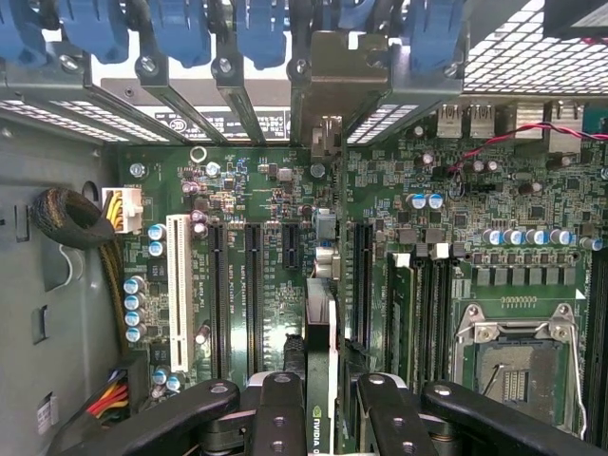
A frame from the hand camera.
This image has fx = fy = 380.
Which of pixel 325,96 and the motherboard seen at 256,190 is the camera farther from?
the motherboard seen at 256,190
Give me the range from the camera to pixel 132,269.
8.3 inches
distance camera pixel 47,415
6.2 inches
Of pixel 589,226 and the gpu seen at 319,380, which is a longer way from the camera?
pixel 589,226
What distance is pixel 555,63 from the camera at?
5.4 inches
